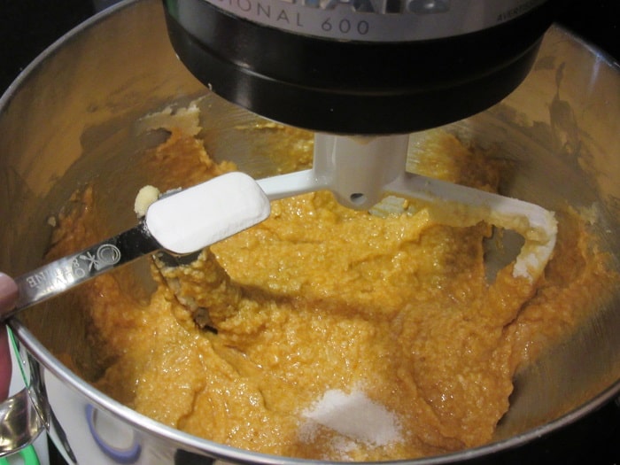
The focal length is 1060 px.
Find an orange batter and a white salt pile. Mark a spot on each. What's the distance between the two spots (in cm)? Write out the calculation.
Orange batter: at (333, 319), depth: about 44.1 cm
White salt pile: at (355, 417), depth: about 42.1 cm
Offset across the image: about 3.8 cm
Depth offset = 44.1 - 42.1 = 2.0 cm
Distance = sqrt(offset across the image^2 + depth offset^2) = sqrt(3.8^2 + 2.0^2) = 4.3 cm
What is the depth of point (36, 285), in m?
0.315
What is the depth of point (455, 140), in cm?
44.0
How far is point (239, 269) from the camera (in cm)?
45.3
